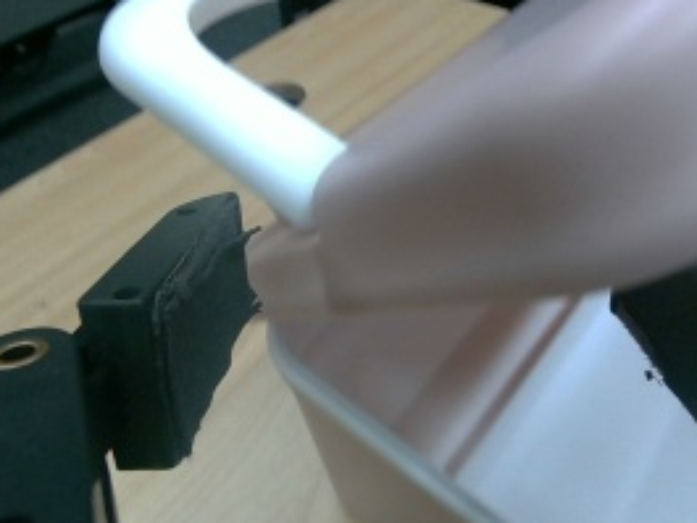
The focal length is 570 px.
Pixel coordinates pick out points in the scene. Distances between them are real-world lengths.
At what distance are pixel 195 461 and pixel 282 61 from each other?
1.274 ft

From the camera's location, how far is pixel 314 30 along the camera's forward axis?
1.908 feet

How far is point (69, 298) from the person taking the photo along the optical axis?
1.226ft

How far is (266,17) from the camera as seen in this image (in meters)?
2.008

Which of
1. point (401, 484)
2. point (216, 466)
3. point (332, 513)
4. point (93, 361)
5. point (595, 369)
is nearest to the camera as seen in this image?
point (93, 361)

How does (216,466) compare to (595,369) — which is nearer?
(595,369)

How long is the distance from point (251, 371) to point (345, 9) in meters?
0.441

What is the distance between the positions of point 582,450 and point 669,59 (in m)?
0.138

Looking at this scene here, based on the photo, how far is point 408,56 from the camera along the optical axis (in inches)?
20.89

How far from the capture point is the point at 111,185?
1.466 feet

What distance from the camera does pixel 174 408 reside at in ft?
0.264

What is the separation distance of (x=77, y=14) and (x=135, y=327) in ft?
7.887

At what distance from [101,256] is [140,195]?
61 mm

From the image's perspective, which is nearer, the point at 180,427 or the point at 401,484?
the point at 180,427

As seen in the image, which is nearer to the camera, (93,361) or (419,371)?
(93,361)

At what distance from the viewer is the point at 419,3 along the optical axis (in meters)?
0.601

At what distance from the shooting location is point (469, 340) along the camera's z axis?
0.198 m

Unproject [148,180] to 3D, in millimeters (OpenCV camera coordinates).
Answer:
(-151, -62, 446)

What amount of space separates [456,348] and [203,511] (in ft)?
0.512

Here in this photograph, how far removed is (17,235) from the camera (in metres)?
0.420

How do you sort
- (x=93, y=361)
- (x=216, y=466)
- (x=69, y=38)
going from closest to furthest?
(x=93, y=361)
(x=216, y=466)
(x=69, y=38)

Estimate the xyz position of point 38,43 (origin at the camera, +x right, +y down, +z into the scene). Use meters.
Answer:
(-1.010, -0.715, 1.925)

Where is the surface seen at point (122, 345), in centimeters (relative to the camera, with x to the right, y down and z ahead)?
(-2.9, 1.1, 7.7)
